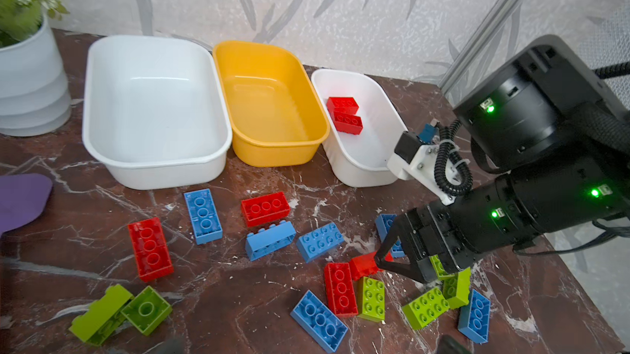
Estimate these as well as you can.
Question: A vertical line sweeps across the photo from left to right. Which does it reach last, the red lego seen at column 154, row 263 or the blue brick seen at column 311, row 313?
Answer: The blue brick

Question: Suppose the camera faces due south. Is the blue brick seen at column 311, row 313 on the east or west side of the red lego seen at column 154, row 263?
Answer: West

